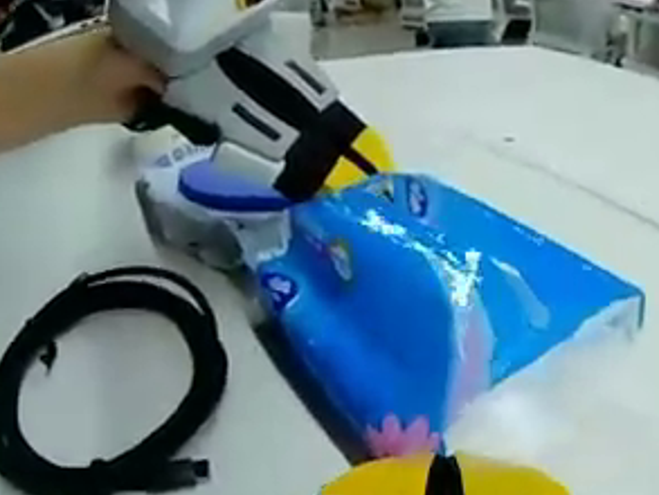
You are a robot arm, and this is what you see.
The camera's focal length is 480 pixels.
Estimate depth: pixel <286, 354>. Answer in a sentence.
Pixel <286, 354> lies at roughly 20.9 cm from the camera.

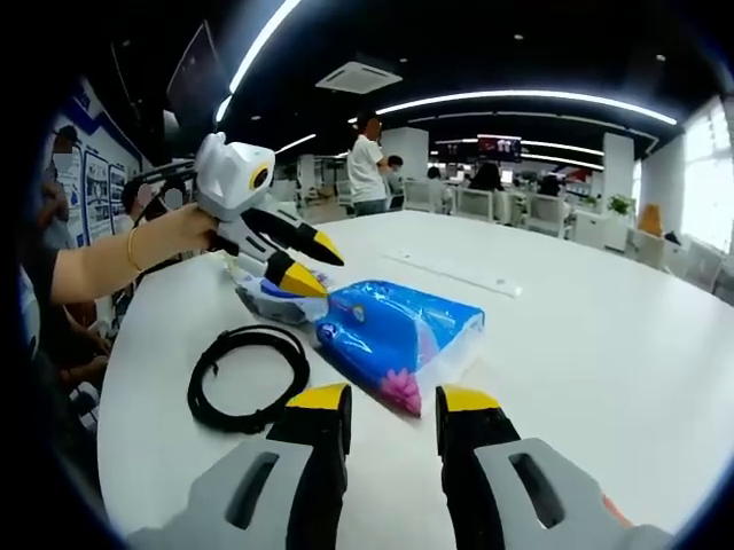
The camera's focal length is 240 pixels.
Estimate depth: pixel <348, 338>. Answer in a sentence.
Pixel <348, 338> lies at roughly 20.5 cm from the camera.

